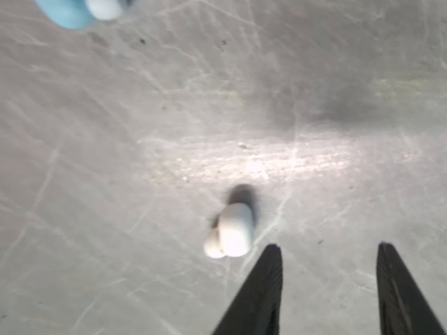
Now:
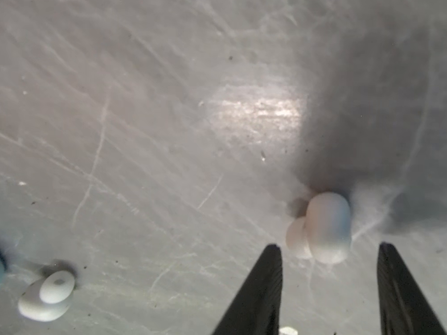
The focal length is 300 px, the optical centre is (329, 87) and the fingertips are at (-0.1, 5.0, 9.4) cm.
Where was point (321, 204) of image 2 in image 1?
[231, 213]
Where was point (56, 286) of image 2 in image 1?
out of view
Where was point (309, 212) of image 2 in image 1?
[221, 223]
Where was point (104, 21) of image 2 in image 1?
[67, 85]
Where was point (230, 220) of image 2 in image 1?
[158, 239]
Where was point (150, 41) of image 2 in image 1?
[102, 98]
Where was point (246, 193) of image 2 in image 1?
[172, 212]
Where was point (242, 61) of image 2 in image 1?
[172, 110]
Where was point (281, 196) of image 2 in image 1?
[201, 212]
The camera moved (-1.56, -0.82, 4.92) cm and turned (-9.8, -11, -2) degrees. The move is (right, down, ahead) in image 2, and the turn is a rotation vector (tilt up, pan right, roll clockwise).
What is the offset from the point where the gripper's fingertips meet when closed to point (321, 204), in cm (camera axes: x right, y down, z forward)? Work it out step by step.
Same point in image 1: (231, 213)
Lens distortion: small
Corrected for the turn = (231, 213) rotated by (9.8, 11, 2) degrees = (292, 150)
Parallax in y = 150 - 204 = -54 px
Pixels from centre = 150 - 87 = 63 px
Depth = (focal length · move down - pixels from centre · move ahead) / parallax = (300 · (-0.82) - 63 · 4.92) / (-54) = (-246 - 309.96) / (-54) = -555.96 / (-54) = 10.3 cm
Right of the camera ≈ -0.3 cm
Down from the camera ≈ 3.7 cm
From the fingertips = (right, down, depth) - fingertips = (-0.3, 3.7, 10.3) - (-0.1, 5.0, 9.4) = (-0.2, -1.3, 0.9) cm
Between the fingers? maybe
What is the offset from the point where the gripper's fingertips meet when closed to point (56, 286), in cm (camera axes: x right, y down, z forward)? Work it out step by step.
Same point in image 1: out of view, so can't triangulate
Depth ≈ 13.8 cm
Right of the camera ≈ -12.6 cm
Down from the camera ≈ 8.6 cm
From the fingertips = (right, down, depth) - fingertips = (-12.6, 8.6, 13.8) - (-0.1, 5.0, 9.4) = (-12.5, 3.6, 4.4) cm
Between the fingers? no
